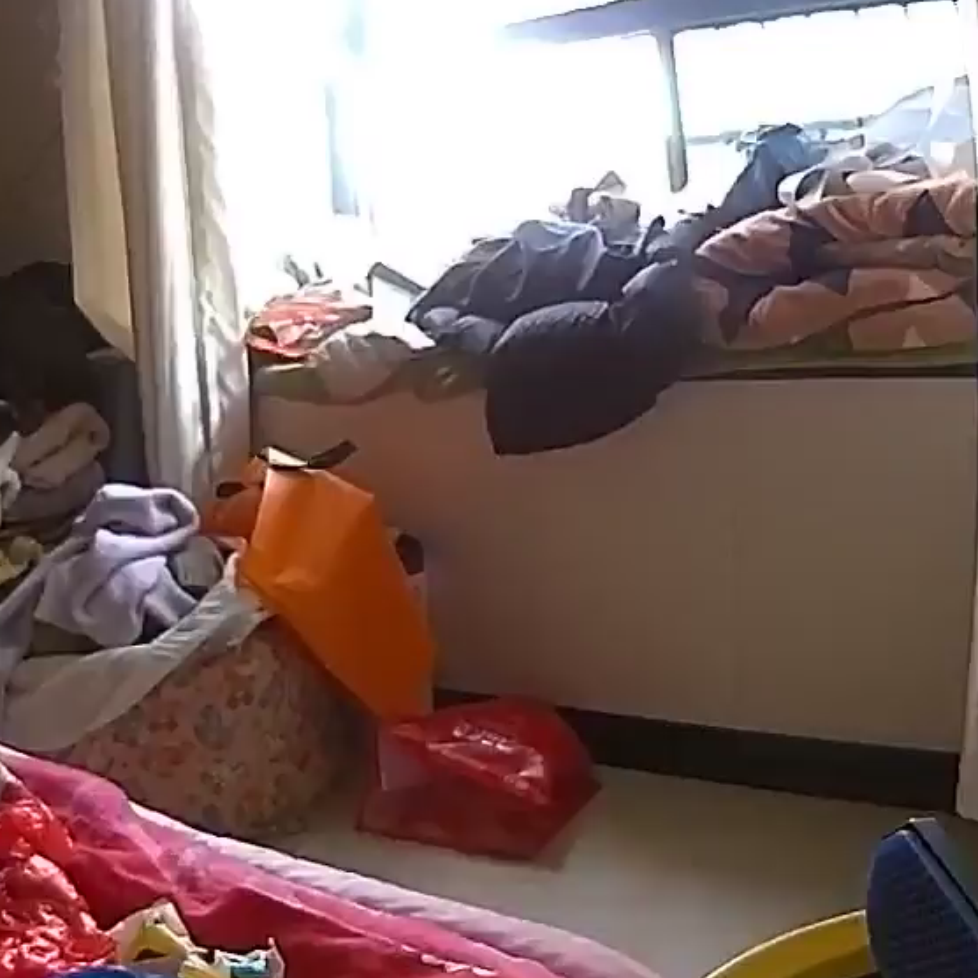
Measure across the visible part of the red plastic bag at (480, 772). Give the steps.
Real size ≈ 34.0 cm
Endpoints: (377, 752), (591, 794)
Size in the image = √((591 − 377)² + (794 − 752)²) = 218 px
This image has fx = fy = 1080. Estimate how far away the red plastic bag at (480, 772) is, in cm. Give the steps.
Depth = focal length × real size / size in the image = 1080 × 34.0 / 218 = 168.4 cm
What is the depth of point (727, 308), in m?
1.50
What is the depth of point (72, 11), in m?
1.92
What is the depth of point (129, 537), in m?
1.67
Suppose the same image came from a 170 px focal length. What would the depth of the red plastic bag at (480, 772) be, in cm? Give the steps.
Depth = focal length × real size / size in the image = 170 × 34.0 / 218 = 26.5 cm
